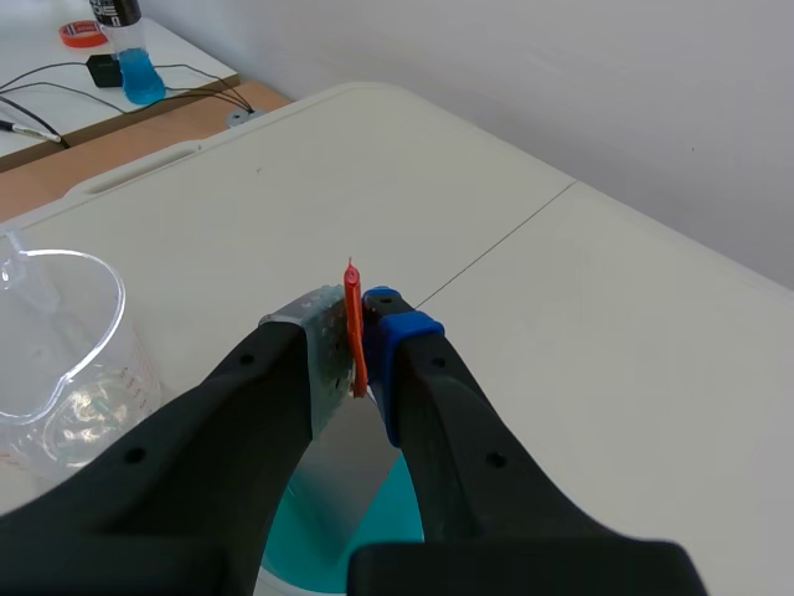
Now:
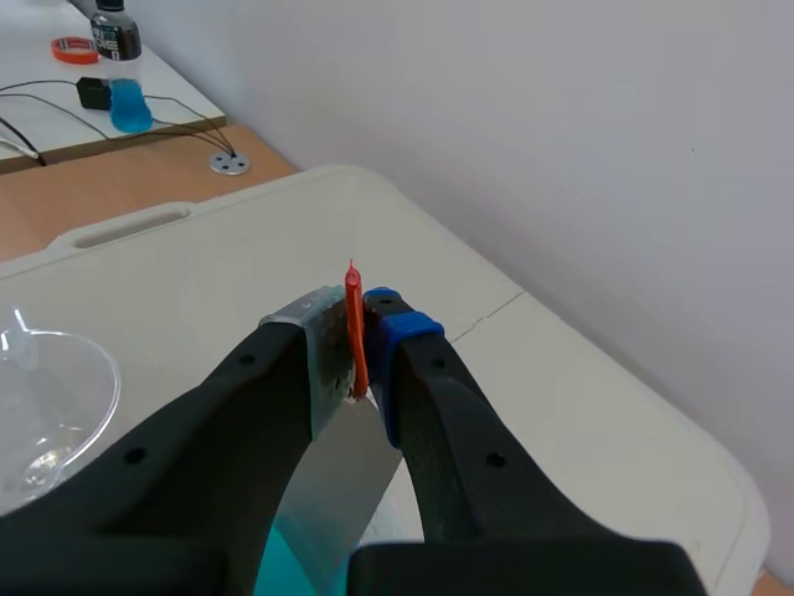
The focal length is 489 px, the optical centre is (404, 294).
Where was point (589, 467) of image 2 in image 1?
[676, 356]
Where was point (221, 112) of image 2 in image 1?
[233, 71]
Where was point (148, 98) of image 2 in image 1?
[158, 68]
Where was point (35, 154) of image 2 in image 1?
[57, 137]
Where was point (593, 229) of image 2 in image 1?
[647, 107]
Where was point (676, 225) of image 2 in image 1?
[750, 78]
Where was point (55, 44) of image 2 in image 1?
[62, 30]
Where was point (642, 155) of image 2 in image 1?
[700, 1]
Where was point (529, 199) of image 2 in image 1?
[568, 89]
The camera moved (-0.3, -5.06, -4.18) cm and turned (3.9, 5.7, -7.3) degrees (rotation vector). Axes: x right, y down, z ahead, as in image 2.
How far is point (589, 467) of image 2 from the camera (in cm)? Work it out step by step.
In image 1: (676, 356)
Lens distortion: small
Corrected for the turn = (676, 356) rotated by (-3.9, -5.7, 7.3) degrees = (607, 416)
Disparity in y = 416 - 467 = -51 px
Pixels from centre = 416 - 294 = 122 px
Depth = (focal length × move down - pixels from centre × move ahead) / disparity = (489 × (-5.06) - 122 × (-4.18)) / (-51) = (-2474.34 - (-509.96)) / (-51) = -1964.38 / (-51) = 38.5 cm
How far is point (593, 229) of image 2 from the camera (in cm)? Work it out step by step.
In image 1: (647, 107)
Lens distortion: small
Corrected for the turn = (647, 107) rotated by (-3.9, -5.7, 7.3) degrees = (603, 178)
Disparity in y = 178 - 229 = -51 px
Pixels from centre = 178 - 294 = -116 px
Depth = (focal length × move down - pixels from centre × move ahead) / disparity = (489 × (-5.06) - (-116) × (-4.18)) / (-51) = (-2474.34 - 484.88) / (-51) = -2959.22 / (-51) = 58.0 cm
